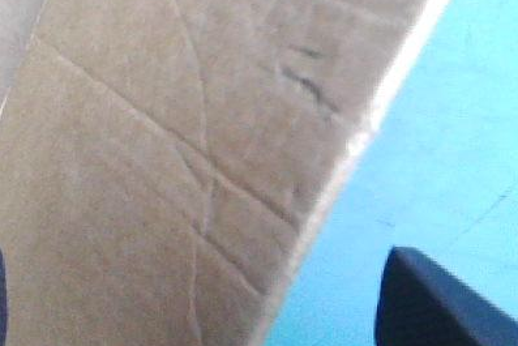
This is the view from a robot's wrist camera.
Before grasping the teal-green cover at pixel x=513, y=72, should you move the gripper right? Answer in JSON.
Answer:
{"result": true}
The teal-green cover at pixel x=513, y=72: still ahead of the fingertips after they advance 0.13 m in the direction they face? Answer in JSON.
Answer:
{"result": false}
